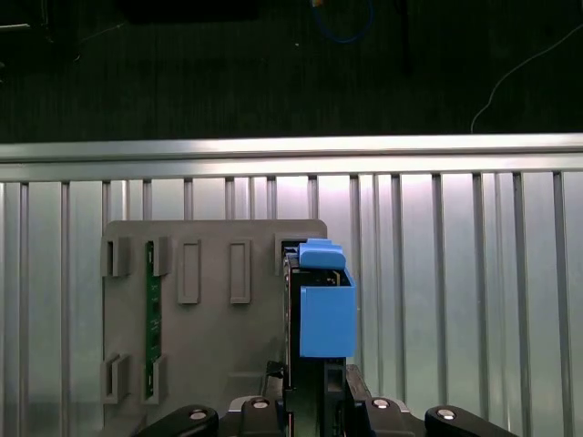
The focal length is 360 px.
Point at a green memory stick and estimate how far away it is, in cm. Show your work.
Location: (153, 319)
Edges: (153, 242), (153, 394)
Size in the image = 394 - 242 = 152 px
Real size ~ 13.3 cm
Distance from the camera = focal length * real size / size in the image = 360 * 13.3 / 152 = 31.5 cm
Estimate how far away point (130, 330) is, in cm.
33.1
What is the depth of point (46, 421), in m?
0.336
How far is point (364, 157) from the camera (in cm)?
34.7
